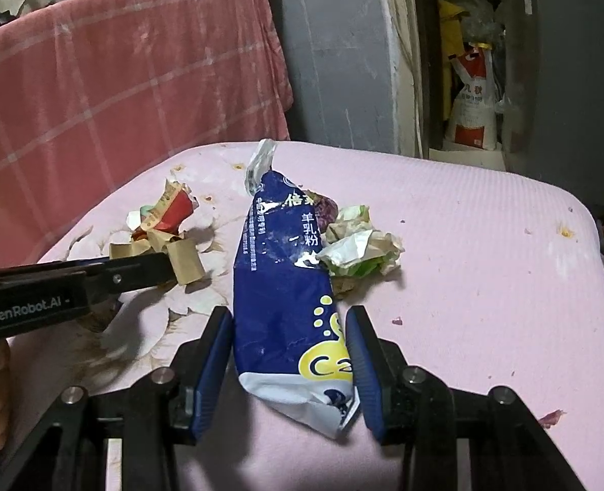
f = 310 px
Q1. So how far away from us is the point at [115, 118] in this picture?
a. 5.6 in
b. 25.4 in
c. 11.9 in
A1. c.

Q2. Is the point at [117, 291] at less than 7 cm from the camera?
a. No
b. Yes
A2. a.

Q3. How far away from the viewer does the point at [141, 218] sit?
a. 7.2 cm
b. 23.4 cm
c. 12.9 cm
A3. b.

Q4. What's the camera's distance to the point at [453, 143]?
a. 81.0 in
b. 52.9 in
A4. b.

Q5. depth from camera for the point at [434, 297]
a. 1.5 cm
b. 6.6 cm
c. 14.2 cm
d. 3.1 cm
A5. c.

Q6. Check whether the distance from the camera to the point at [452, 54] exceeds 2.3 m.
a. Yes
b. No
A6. b.

